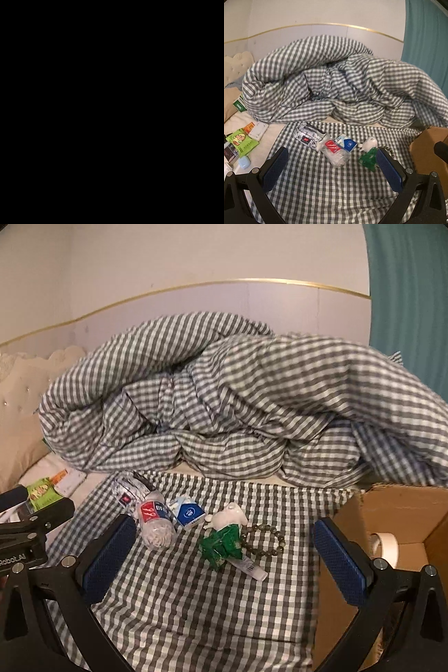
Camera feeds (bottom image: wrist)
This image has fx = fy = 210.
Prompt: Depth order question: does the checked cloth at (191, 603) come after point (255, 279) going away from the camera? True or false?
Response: false

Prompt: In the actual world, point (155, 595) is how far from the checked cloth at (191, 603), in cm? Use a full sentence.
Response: The actual distance between point (155, 595) and the checked cloth at (191, 603) is close to 6 centimetres.

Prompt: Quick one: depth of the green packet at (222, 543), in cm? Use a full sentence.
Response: The green packet at (222, 543) appears at a camera distance of 32 centimetres.

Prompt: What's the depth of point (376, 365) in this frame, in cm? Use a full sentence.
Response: The distance between the lens and point (376, 365) is 26 centimetres.

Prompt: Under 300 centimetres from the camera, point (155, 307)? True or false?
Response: true

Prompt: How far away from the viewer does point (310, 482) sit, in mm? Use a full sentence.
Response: Looking through the camera, point (310, 482) is about 444 millimetres away.

